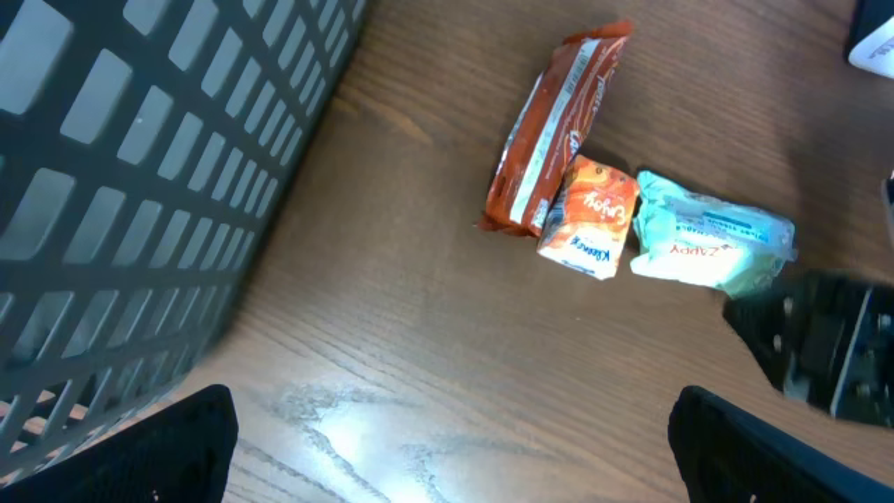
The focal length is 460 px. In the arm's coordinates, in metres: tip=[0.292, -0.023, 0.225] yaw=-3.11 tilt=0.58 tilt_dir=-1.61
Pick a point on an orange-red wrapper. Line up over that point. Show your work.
Orange-red wrapper: pixel (551, 127)
Going straight down, the gripper lands at: (432, 337)
Error right in the image ≈ 0.079 m
Error up in the image ≈ 0.145 m
Image right, in the arm's axes = (cos(yaw), sin(yaw)) = (cos(-3.11), sin(-3.11)) = (-1.000, -0.032)
Image up, in the arm's axes = (-sin(yaw), cos(yaw)) = (0.032, -1.000)
Move = error right · image right + error up · image up = 0.079 · (-1.000, -0.032) + 0.145 · (0.032, -1.000) = (-0.074, -0.148) m
Goal = tip + move = (0.292, -0.023) + (-0.074, -0.148) = (0.218, -0.171) m
Distance to move = √((-0.074)² + (-0.148)²) = 0.165 m
Lined up to begin with (within 0.02 m)? 0.165 ≥ 0.02, so no
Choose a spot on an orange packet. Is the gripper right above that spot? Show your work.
Orange packet: pixel (591, 214)
Going straight down, the gripper lands at: (432, 337)
Error right in the image ≈ 0.105 m
Error up in the image ≈ 0.085 m
Image right, in the arm's axes = (cos(yaw), sin(yaw)) = (cos(-3.11), sin(-3.11)) = (-1.000, -0.032)
Image up, in the arm's axes = (-sin(yaw), cos(yaw)) = (0.032, -1.000)
Move = error right · image right + error up · image up = 0.105 · (-1.000, -0.032) + 0.085 · (0.032, -1.000) = (-0.102, -0.088) m
Goal = tip + move = (0.292, -0.023) + (-0.102, -0.088) = (0.190, -0.111) m
Distance to move = √((-0.102)² + (-0.088)²) = 0.135 m
Lined up (within 0.02 m)? 0.135 ≥ 0.02, so no
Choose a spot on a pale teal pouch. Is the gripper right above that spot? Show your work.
Pale teal pouch: pixel (715, 243)
Going straight down, the gripper lands at: (432, 337)
Error right in the image ≈ 0.186 m
Error up in the image ≈ 0.065 m
Image right, in the arm's axes = (cos(yaw), sin(yaw)) = (cos(-3.11), sin(-3.11)) = (-1.000, -0.032)
Image up, in the arm's axes = (-sin(yaw), cos(yaw)) = (0.032, -1.000)
Move = error right · image right + error up · image up = 0.186 · (-1.000, -0.032) + 0.065 · (0.032, -1.000) = (-0.184, -0.071) m
Goal = tip + move = (0.292, -0.023) + (-0.184, -0.071) = (0.108, -0.094) m
Distance to move = √((-0.184)² + (-0.071)²) = 0.197 m
Lined up (within 0.02 m)? 0.197 ≥ 0.02, so no
